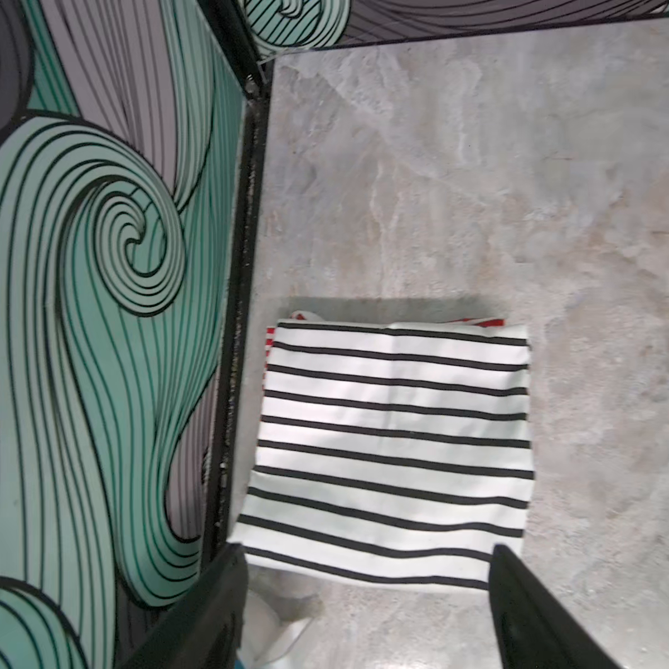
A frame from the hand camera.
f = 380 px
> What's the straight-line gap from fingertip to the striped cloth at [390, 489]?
approximately 0.174 meters
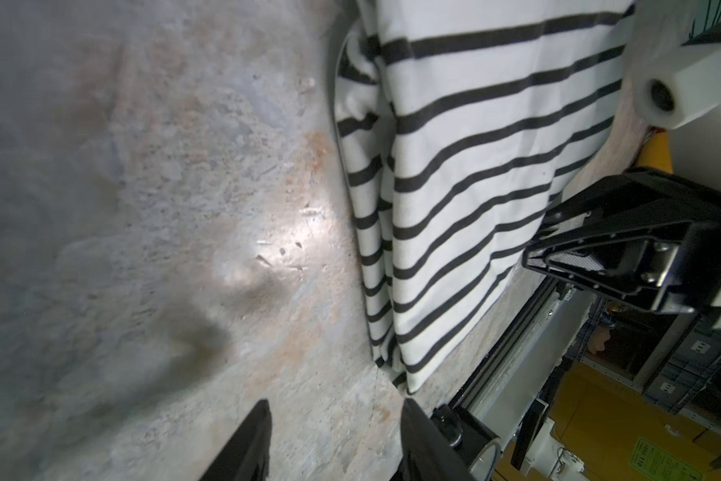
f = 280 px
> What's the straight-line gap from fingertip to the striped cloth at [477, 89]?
approximately 0.118 meters
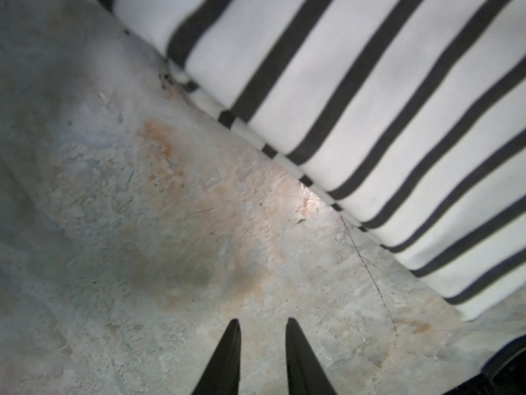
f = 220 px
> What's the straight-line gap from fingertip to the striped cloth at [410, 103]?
approximately 0.095 meters
